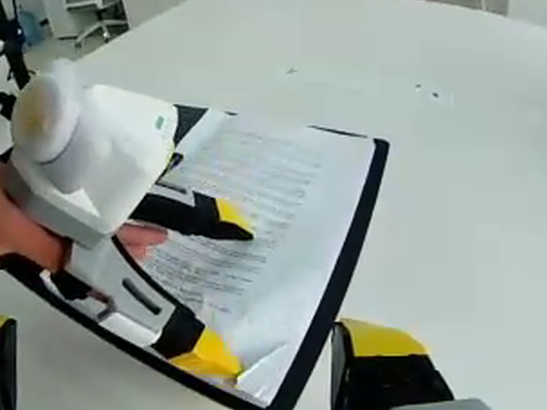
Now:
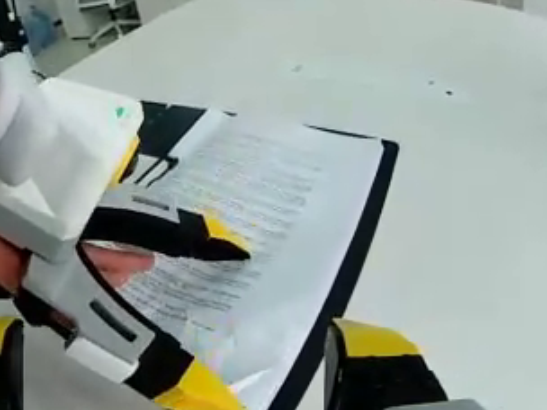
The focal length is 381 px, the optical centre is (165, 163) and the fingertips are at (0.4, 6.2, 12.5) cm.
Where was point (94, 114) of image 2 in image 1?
[138, 124]
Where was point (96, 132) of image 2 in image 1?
[141, 143]
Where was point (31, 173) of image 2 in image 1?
[84, 183]
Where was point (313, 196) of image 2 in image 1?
[313, 189]
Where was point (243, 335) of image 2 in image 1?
[256, 314]
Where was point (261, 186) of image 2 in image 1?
[264, 180]
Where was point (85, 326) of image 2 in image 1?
[118, 301]
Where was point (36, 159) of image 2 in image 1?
[91, 171]
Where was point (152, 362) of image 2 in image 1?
[173, 330]
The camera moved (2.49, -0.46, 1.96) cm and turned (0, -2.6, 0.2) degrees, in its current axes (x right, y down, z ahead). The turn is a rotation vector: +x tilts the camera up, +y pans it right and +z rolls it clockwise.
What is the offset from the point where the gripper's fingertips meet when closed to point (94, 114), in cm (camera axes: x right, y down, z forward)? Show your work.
Same point in image 1: (138, 124)
Lens distortion: small
With the camera's turn undone = (138, 124) rotated by (0, 2.6, -0.2) degrees = (155, 124)
Disparity in x = 155 - 94 = 61 px
Pixels from centre = 155 - 165 = -10 px
Depth = (focal length * move right - pixels from centre * move ahead) / disparity = (381 * 2.49 - (-10) * 1.96) / 61 = (948.69 - (-19.6)) / 61 = 968.29 / 61 = 15.9 cm
Right of the camera = (x - centre x) * depth / focal length = (94 - 165) * 15.9 / 381 = -3.0 cm
Down from the camera = (y - centre y) * depth / focal length = (114 - 163) * 15.9 / 381 = -2.0 cm
Offset = (right, down, depth) - fingertips = (-3.0, -2.0, 15.9) - (0.4, 6.2, 12.5) = (-3.4, -8.2, 3.4) cm
Between the fingers? no
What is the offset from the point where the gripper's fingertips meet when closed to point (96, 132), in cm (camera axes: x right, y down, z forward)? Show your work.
Same point in image 1: (141, 143)
Lens distortion: small
With the camera's turn undone = (141, 143) rotated by (0, 2.6, -0.2) degrees = (158, 143)
Disparity in x = 158 - 96 = 62 px
Pixels from centre = 158 - 165 = -7 px
Depth = (focal length * move right - pixels from centre * move ahead) / disparity = (381 * 2.49 - (-7) * 1.96) / 62 = (948.69 - (-13.72)) / 62 = 962.41 / 62 = 15.5 cm
Right of the camera = (x - centre x) * depth / focal length = (96 - 165) * 15.5 / 381 = -2.8 cm
Down from the camera = (y - centre y) * depth / focal length = (132 - 163) * 15.5 / 381 = -1.3 cm
Offset = (right, down, depth) - fingertips = (-2.8, -1.3, 15.5) - (0.4, 6.2, 12.5) = (-3.2, -7.5, 3.0) cm
Between the fingers? no
